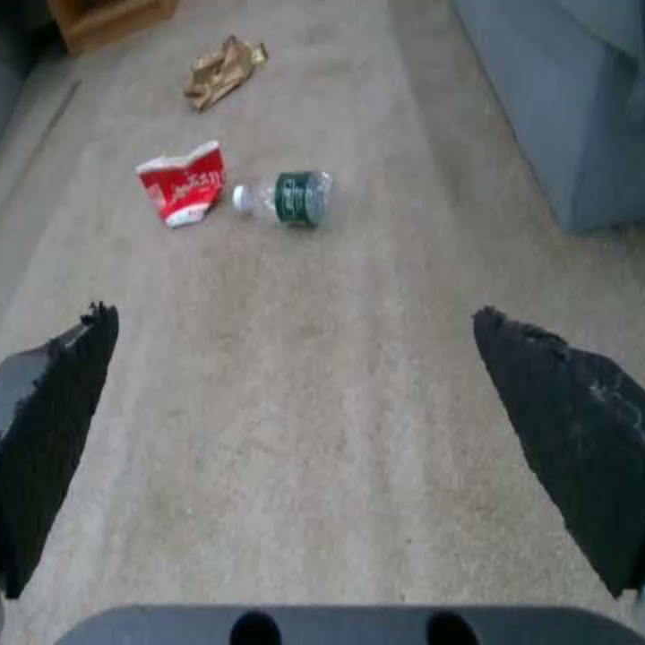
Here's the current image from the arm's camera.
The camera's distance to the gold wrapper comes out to 101.1 centimetres.
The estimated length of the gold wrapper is 22.4 centimetres.
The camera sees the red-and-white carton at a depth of 77.3 centimetres.
